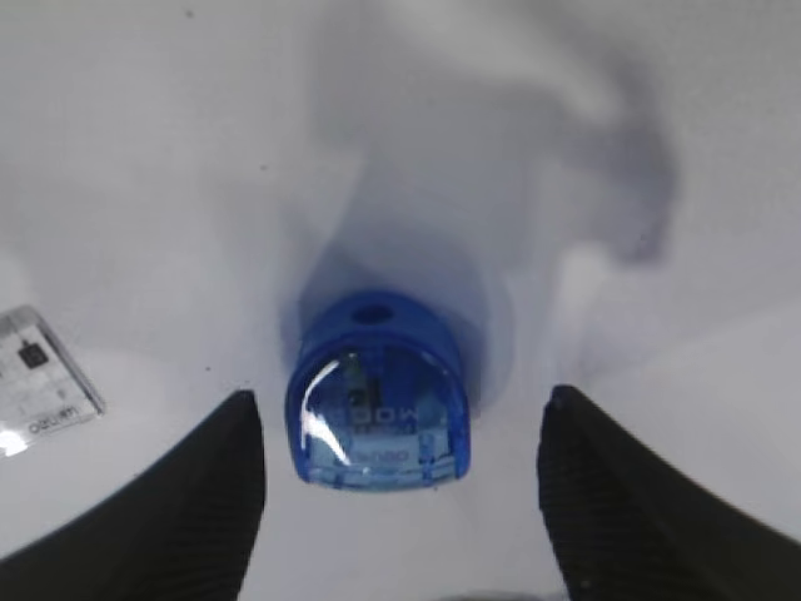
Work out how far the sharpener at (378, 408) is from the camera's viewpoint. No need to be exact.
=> 5 in
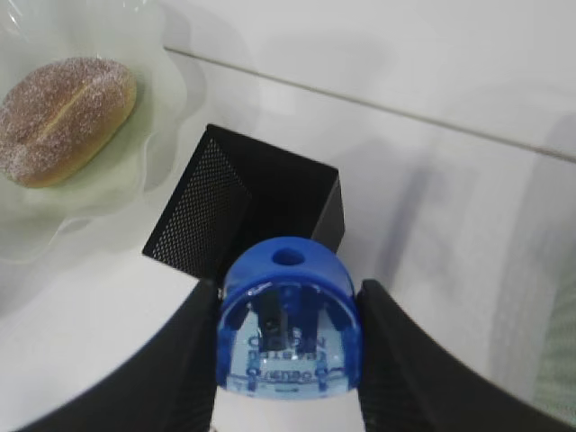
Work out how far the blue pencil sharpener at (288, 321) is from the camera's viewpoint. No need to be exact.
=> 4 in
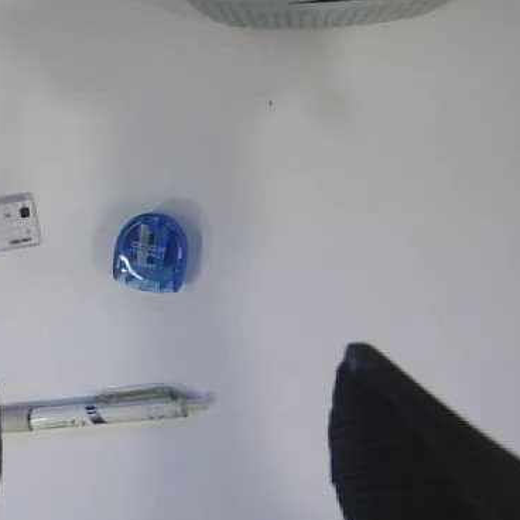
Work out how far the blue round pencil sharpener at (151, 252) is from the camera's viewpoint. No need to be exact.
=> 14 in
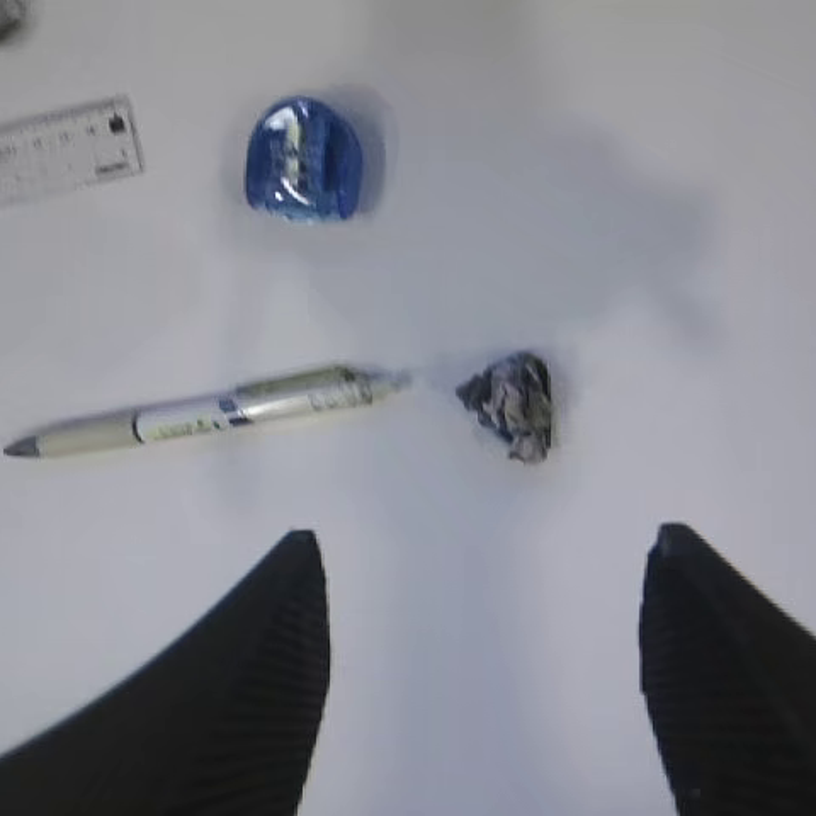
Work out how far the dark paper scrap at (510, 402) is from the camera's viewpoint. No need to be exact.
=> 10 in
